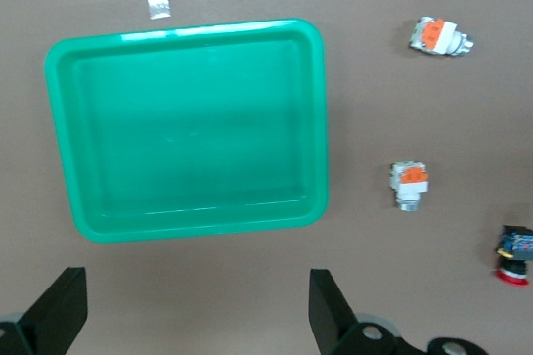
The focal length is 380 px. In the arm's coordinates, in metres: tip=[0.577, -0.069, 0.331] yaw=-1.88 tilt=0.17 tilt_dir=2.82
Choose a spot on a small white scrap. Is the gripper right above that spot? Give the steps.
Small white scrap: at (158, 6)
Spot straight below the gripper: (215, 115)
Error right in the picture: about -0.065 m
Error up in the picture: about 0.139 m
Picture right, in the arm's axes = (cos(yaw), sin(yaw)) = (cos(-1.88), sin(-1.88)) = (-0.304, -0.953)
Picture up, in the arm's axes = (-sin(yaw), cos(yaw)) = (0.953, -0.304)
Move = error right * picture right + error up * picture up = -0.065 * (-0.304, -0.953) + 0.139 * (0.953, -0.304) = (0.152, 0.020) m
Target = tip + move = (0.577, -0.069) + (0.152, 0.020) = (0.729, -0.049) m
Length of the move = sqrt(0.152^2 + 0.020^2) = 0.153 m
Lined up (within 0.02 m)? 0.153 >= 0.02, so no
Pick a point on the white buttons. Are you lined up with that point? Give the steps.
White buttons: at (410, 185)
Spot straight below the gripper: (215, 115)
Error right in the picture: about 0.258 m
Error up in the picture: about -0.096 m
Picture right, in the arm's axes = (cos(yaw), sin(yaw)) = (cos(-1.88), sin(-1.88)) = (-0.304, -0.953)
Picture up, in the arm's axes = (-sin(yaw), cos(yaw)) = (0.953, -0.304)
Move = error right * picture right + error up * picture up = 0.258 * (-0.304, -0.953) + (-0.096) * (0.953, -0.304) = (-0.170, -0.217) m
Target = tip + move = (0.577, -0.069) + (-0.170, -0.217) = (0.407, -0.286) m
Length of the move = sqrt((-0.170)^2 + (-0.217)^2) = 0.276 m
Lined up (within 0.02 m)? 0.276 >= 0.02, so no
